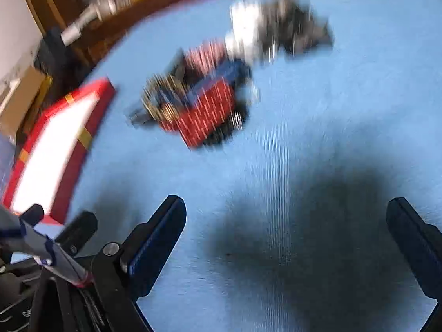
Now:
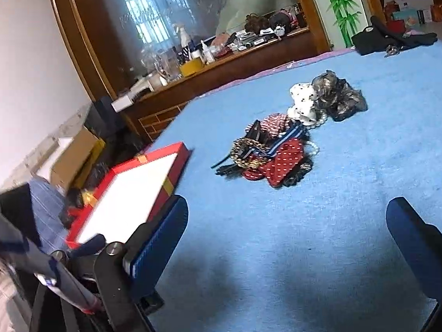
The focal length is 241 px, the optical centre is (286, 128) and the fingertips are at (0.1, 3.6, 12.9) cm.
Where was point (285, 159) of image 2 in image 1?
[208, 109]
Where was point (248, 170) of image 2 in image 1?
[162, 120]
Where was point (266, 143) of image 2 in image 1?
[192, 85]
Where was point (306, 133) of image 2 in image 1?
[246, 74]
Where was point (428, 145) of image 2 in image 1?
[412, 116]
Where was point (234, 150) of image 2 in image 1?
[147, 92]
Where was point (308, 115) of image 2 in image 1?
[252, 49]
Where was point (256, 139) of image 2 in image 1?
[181, 78]
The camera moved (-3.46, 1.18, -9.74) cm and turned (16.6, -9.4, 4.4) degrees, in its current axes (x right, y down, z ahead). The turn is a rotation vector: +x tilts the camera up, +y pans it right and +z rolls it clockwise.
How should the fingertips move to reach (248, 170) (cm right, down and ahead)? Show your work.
In image 1: (162, 120)
Lens distortion: too large to triangulate
Depth ≈ 35.2 cm
Right of the camera ≈ -5.7 cm
Down from the camera ≈ 6.3 cm
From the fingertips = (right, down, depth) − fingertips = (-5.7, 6.3, 35.2) − (0.1, 3.6, 12.9) = (-5.8, 2.7, 22.3) cm
Between the fingers? no
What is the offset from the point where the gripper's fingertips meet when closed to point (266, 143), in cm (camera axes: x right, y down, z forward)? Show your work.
In image 1: (192, 85)
Lens distortion: too large to triangulate
Depth ≈ 36.8 cm
Right of the camera = (x − centre x) × depth / focal length = (266 − 286) × 36.8 / 241 = -3.1 cm
Down from the camera = (y − centre y) × depth / focal length = (143 − 128) × 36.8 / 241 = 2.3 cm
From the fingertips = (right, down, depth) − fingertips = (-3.1, 2.3, 36.8) − (0.1, 3.6, 12.9) = (-3.2, -1.3, 23.9) cm
Between the fingers? no
